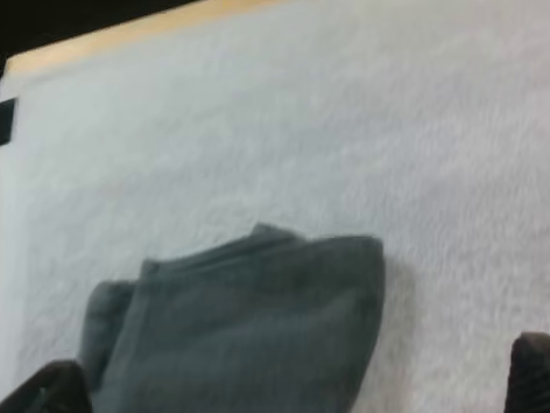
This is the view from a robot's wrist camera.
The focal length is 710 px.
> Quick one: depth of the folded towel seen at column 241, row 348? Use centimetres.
41.0 centimetres
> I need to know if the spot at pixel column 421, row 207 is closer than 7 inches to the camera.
no
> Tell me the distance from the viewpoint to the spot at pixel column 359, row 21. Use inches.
24.2 inches
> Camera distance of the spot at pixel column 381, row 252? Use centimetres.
43.4 centimetres
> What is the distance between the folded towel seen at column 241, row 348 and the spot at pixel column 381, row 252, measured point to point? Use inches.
4.1 inches
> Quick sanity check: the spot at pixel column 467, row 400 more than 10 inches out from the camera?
yes
